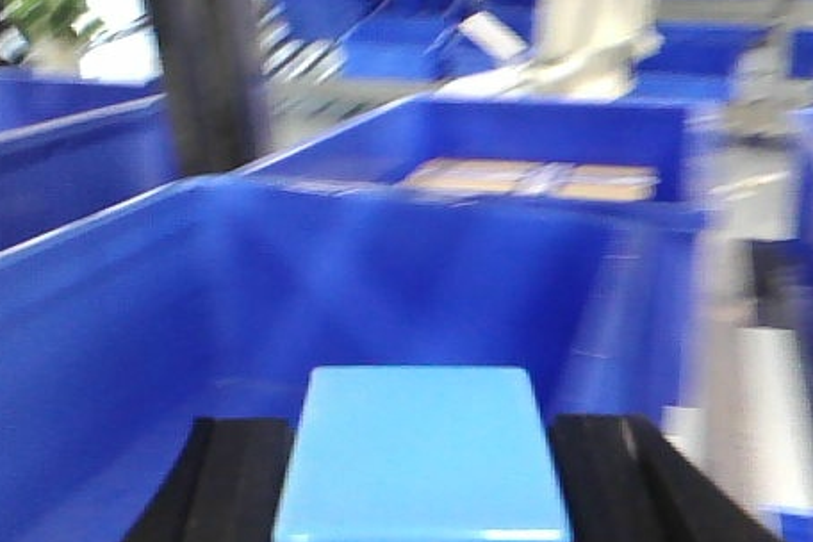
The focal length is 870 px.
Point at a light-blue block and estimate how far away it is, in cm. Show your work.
Position in the image: (421, 533)
Endpoints: (275, 533), (569, 533)
Apparent size = 569 - 275 = 294 px
Physical size ≈ 3.1 cm
Distance = focal length × physical size / apparent size = 870 × 3.1 / 294 = 9.2 cm
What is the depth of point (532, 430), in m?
0.108
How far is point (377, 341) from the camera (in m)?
0.622
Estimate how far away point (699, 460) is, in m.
0.557
